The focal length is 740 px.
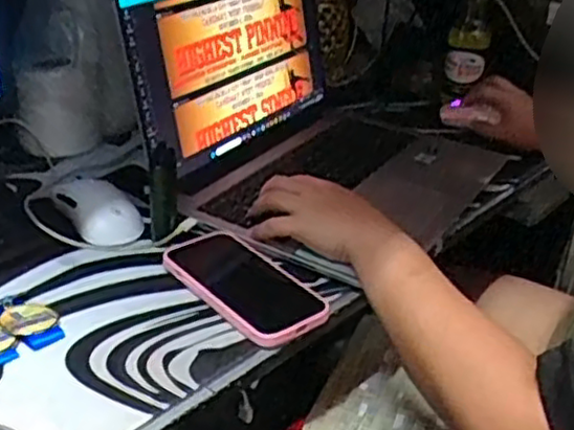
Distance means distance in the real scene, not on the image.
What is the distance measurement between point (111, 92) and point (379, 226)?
37.8 cm

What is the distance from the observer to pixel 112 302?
0.601m

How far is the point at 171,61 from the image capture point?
748mm

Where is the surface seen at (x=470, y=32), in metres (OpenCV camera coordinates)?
(0.257, -0.256, 1.038)

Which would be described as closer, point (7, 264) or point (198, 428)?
point (7, 264)

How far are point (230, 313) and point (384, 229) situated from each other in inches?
5.94

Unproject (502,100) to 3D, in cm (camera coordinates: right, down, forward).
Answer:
(27.7, -14.8, 96.0)

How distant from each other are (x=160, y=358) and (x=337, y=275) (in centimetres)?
17.9

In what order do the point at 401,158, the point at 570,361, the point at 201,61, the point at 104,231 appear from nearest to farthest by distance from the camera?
the point at 570,361, the point at 104,231, the point at 201,61, the point at 401,158

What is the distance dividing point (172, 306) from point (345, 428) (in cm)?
20.1

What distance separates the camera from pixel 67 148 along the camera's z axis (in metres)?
0.838

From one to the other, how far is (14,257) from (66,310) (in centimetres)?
8.4

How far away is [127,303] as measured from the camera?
0.604 metres

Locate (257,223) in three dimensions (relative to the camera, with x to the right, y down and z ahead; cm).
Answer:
(-2.9, 0.8, 70.0)

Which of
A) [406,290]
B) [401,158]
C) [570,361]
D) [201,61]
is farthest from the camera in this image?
[401,158]

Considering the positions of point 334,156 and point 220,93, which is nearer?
point 220,93

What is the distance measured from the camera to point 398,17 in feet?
3.898

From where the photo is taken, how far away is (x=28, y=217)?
660 mm

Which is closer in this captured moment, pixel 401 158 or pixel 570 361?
pixel 570 361

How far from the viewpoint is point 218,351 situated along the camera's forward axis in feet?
1.837

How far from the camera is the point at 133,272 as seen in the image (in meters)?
0.643

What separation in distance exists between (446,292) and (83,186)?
358 millimetres

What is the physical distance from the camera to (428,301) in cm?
56.9
